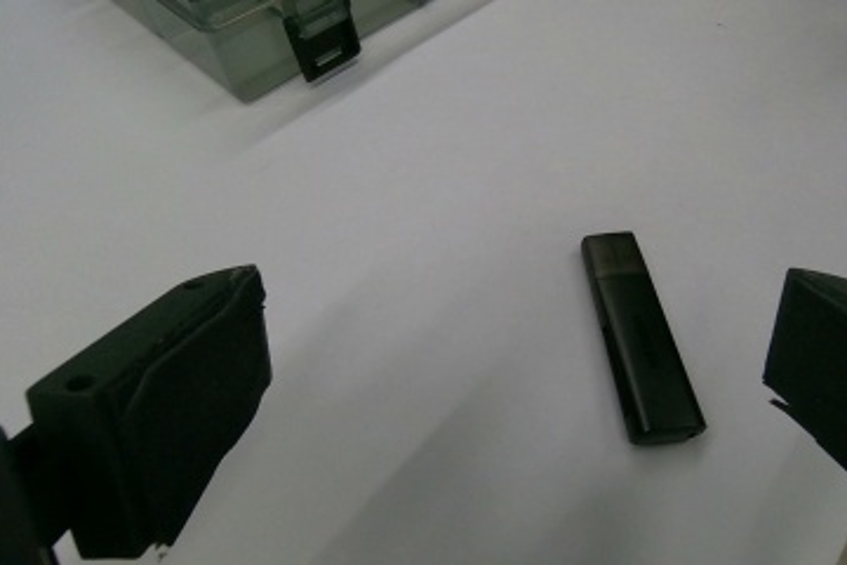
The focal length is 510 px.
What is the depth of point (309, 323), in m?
0.147
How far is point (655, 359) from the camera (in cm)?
13.1
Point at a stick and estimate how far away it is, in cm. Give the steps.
Pixel: (641, 342)
Endpoints: (601, 234), (671, 441)
Apparent size = sqrt((671 - 601)**2 + (441 - 234)**2) = 219 px
True size ~ 6.2 cm
Depth = focal length * true size / apparent size = 510 * 6.2 / 219 = 14.4 cm
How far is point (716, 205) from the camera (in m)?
0.171
